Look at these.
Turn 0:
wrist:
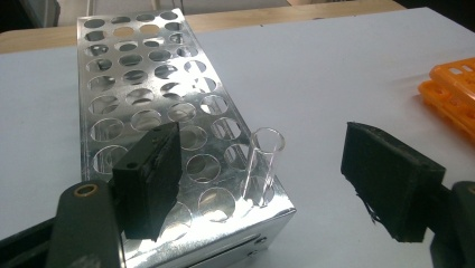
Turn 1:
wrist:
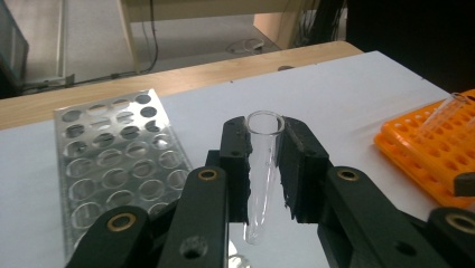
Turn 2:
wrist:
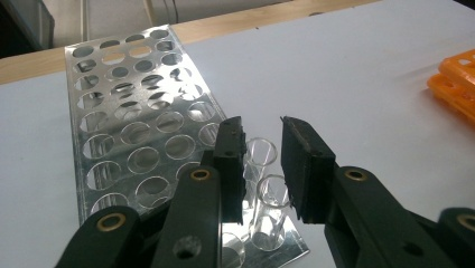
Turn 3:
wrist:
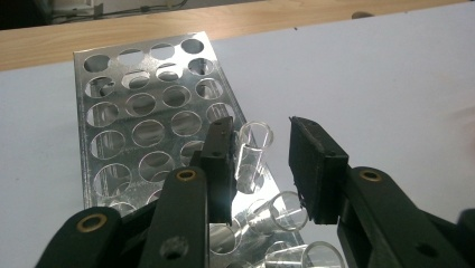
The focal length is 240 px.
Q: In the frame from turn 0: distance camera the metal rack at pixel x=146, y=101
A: 17.0 cm
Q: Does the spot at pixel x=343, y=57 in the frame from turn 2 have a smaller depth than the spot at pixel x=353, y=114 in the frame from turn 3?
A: no
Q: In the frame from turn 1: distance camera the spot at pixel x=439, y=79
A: 95.1 cm
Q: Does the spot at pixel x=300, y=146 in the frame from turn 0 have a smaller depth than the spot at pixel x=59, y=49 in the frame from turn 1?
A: yes
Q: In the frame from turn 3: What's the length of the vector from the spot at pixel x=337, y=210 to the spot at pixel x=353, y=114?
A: 21.3 cm
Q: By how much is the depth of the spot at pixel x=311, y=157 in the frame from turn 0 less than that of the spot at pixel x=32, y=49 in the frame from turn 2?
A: 89.3 cm
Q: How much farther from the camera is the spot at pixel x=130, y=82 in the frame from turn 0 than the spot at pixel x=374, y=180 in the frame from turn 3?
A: 10.9 cm
